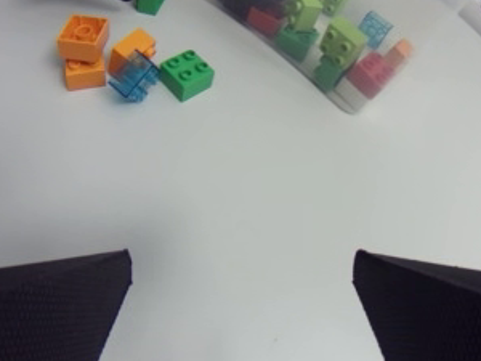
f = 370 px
Query: What distance is there between the small orange brick located at (x=85, y=73) and the small green brick located at (x=188, y=74)?
A. 5.7 centimetres
B. 8.0 centimetres
C. 16.1 centimetres
D. 11.4 centimetres
Result: B
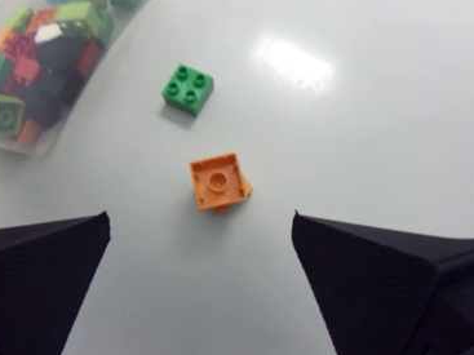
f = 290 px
Query: What distance is there between the green brick located at (x=190, y=85) and the orange two-by-two plastic duplo brick located at (x=221, y=185)?
A. 5.0 centimetres
B. 8.9 centimetres
C. 15.9 centimetres
Result: B
